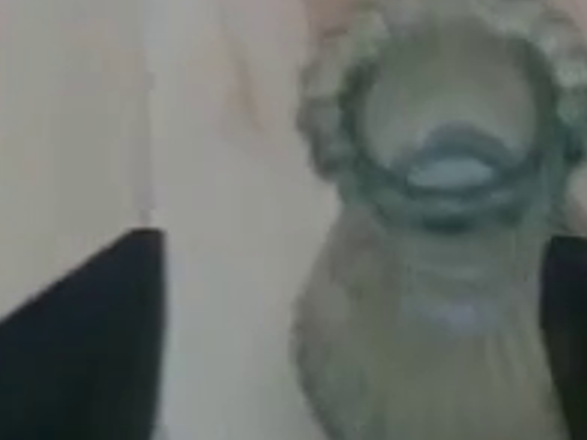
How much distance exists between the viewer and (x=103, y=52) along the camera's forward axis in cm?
25.4

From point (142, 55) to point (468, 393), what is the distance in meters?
0.124

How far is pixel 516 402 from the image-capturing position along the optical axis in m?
0.182

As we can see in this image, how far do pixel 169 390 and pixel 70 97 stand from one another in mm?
85

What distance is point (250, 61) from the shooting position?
9.61 inches

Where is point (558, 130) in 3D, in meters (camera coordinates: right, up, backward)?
(0.032, 0.011, -0.117)

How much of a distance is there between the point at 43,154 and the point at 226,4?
0.202 ft

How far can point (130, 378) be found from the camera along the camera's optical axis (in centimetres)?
9.1

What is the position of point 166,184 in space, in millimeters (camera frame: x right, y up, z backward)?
(-30, 9, -232)

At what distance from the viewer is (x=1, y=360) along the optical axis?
0.242 ft

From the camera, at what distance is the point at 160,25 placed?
254 millimetres

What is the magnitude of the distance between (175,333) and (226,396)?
19mm

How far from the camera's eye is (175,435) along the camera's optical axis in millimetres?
204

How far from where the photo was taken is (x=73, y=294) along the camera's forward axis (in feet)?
0.284

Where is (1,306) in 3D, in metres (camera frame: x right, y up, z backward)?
(-0.067, -0.019, -0.224)

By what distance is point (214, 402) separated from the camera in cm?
20.6

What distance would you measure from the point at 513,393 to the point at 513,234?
61 millimetres
